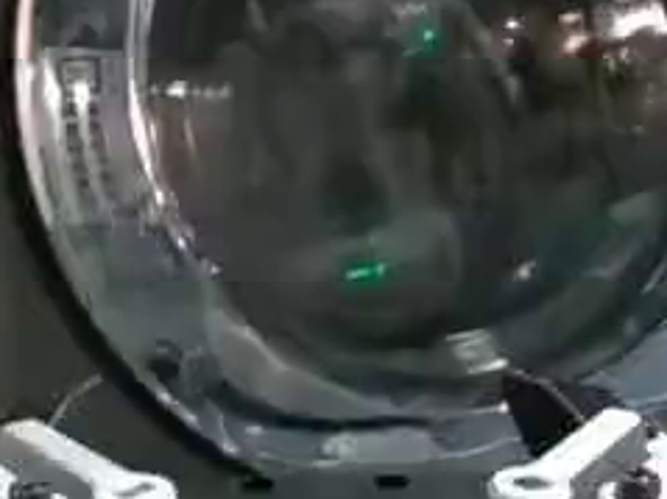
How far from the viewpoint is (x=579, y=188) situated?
757 mm

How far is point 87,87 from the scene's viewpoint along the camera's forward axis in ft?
2.02

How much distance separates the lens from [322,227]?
0.71 m

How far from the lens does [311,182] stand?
0.71 meters

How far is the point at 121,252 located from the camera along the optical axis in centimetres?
62.2

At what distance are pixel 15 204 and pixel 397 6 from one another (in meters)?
0.32

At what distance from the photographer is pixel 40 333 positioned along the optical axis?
0.64 meters

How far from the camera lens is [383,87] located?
0.70 meters

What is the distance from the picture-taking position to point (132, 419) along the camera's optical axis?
63.9 cm

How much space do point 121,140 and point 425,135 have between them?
9.32 inches

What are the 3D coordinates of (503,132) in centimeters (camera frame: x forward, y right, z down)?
(73.8, 13.3, -9.4)

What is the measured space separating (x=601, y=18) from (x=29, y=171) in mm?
464

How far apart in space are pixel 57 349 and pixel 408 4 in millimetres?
368

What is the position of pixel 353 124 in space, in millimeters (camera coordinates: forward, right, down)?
(704, 14, -97)

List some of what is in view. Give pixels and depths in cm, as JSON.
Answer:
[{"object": "dryer door", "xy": [420, 48], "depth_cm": 70.8}]
